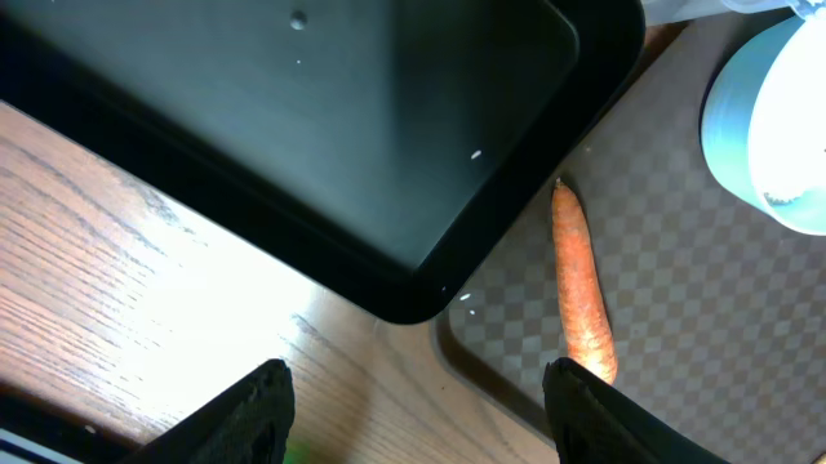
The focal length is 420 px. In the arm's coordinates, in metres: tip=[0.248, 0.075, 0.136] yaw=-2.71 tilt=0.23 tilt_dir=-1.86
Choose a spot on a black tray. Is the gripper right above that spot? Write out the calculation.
Black tray: at (251, 101)
Where the gripper would land: (374, 220)
Offset right in the picture: about -0.059 m
Offset up in the picture: about 0.063 m
Picture right, in the arm's axes = (cos(yaw), sin(yaw)) = (cos(-2.71), sin(-2.71)) = (-0.908, -0.418)
Picture up, in the arm's axes = (-sin(yaw), cos(yaw)) = (0.418, -0.908)
Move = offset right * picture right + offset up * picture up = -0.059 * (-0.908, -0.418) + 0.063 * (0.418, -0.908) = (0.080, -0.033) m
Target = tip + move = (0.248, 0.075) + (0.080, -0.033) = (0.328, 0.042) m
Length of the move = sqrt(0.080^2 + (-0.033)^2) = 0.087 m
Lined up (within 0.02 m)? 0.087 >= 0.02, so no
